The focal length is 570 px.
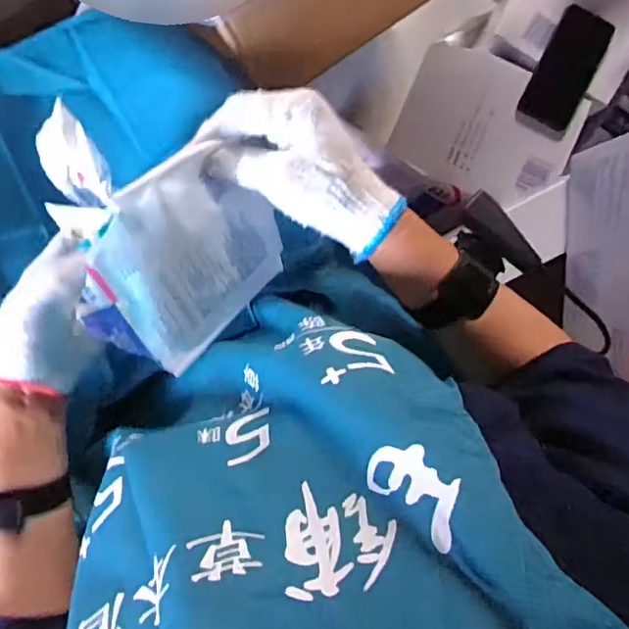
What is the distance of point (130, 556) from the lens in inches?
11.71

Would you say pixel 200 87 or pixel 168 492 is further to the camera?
pixel 200 87

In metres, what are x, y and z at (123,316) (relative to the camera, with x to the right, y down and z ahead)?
(-0.128, 0.002, 0.382)

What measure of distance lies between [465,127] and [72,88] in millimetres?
533

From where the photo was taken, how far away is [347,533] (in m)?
0.265

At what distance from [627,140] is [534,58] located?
0.331 metres

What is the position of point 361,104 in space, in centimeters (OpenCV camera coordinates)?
(8.9, -40.1, 108.7)

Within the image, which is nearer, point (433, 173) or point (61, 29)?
point (61, 29)

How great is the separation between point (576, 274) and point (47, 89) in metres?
0.567

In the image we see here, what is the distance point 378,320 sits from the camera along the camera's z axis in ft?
1.510

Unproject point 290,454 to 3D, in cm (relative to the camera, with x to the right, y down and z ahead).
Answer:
(-1.4, 7.9, 32.4)

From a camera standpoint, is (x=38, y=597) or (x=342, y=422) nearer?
(x=342, y=422)

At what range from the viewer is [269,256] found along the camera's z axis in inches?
17.99

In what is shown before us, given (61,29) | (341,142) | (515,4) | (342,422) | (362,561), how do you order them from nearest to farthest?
(362,561), (342,422), (341,142), (61,29), (515,4)

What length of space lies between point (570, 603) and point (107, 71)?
0.566m

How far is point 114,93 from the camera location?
0.555 metres

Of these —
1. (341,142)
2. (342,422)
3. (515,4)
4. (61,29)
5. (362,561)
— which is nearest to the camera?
(362,561)

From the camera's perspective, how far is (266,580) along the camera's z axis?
242 mm

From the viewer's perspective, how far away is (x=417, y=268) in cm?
40.6

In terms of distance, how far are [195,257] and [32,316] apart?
113 mm

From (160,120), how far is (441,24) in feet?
2.327

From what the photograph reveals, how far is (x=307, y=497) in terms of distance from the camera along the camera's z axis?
11.54 inches

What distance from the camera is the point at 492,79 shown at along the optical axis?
824 mm
